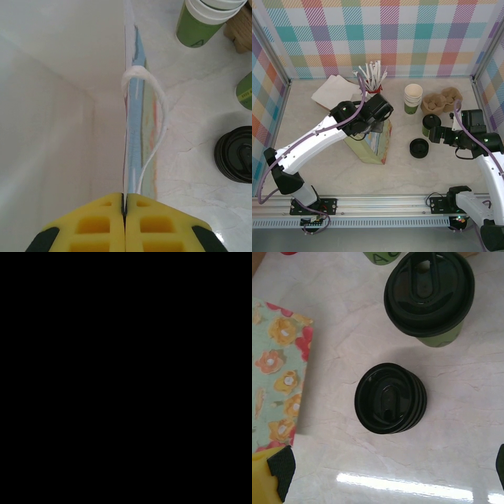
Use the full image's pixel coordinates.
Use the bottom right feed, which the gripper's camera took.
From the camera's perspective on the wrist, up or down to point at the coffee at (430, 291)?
Up.
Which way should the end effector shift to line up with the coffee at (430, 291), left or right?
Right.
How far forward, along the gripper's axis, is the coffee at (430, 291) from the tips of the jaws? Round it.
14 centimeters.
